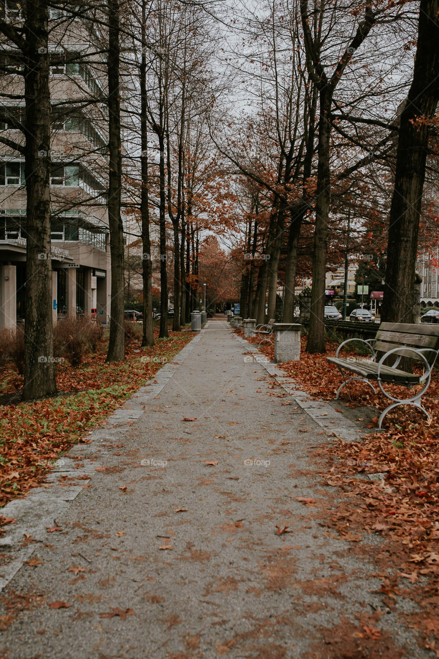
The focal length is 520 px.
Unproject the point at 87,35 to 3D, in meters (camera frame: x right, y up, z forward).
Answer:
(-3.10, 6.87, 12.24)

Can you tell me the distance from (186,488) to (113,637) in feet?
6.47

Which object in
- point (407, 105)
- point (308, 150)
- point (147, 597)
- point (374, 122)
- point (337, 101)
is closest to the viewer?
point (147, 597)

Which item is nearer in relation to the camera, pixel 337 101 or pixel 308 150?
pixel 337 101

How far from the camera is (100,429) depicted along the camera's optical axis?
6.45m

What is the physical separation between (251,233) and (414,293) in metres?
17.2

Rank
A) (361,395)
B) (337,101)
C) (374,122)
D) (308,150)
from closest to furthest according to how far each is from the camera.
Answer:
(361,395) < (374,122) < (337,101) < (308,150)

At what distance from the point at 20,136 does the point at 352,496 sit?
1329 centimetres

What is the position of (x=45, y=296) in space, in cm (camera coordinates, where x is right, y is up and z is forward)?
(-291, 55, 875)

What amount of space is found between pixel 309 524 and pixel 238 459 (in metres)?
1.64

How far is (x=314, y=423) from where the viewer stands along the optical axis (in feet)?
22.1

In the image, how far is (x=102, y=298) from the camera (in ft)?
177

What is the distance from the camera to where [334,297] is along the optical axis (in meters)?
71.8

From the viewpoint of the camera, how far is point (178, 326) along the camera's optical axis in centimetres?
3056

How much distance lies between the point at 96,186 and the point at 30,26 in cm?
3134

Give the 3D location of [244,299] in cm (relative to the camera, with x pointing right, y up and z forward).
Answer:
(215, 257, 4544)

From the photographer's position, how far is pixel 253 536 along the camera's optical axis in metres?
3.48

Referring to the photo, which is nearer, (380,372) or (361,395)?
(380,372)

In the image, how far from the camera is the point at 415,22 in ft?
37.7

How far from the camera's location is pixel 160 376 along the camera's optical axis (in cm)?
1123

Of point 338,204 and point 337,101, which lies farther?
point 338,204

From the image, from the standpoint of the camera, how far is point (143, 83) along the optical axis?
1658 centimetres

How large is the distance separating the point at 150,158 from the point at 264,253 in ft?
45.4
